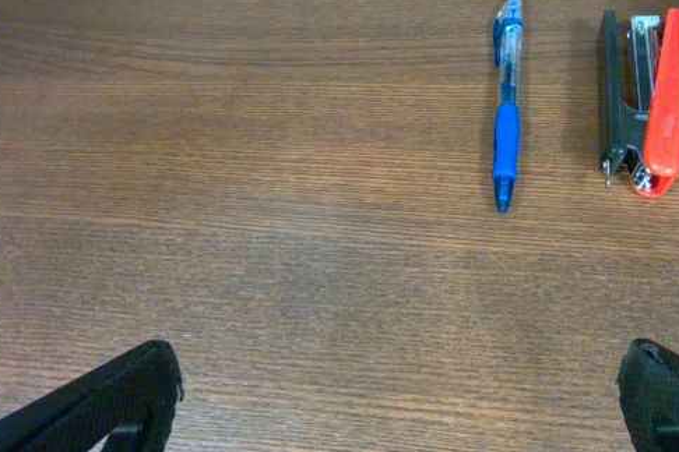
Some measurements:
### Does the blue pen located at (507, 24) sit on the left-hand side of the gripper in this picture? True or false?
false

### What distance along the pointing axis separates the jaws from the blue pen? (in inches) A rough figure will do. Leave out the unit.
8

### In the gripper's own coordinates, how far up or down is the blue pen from its approach axis? (in inches) A rough figure will do.
up 2

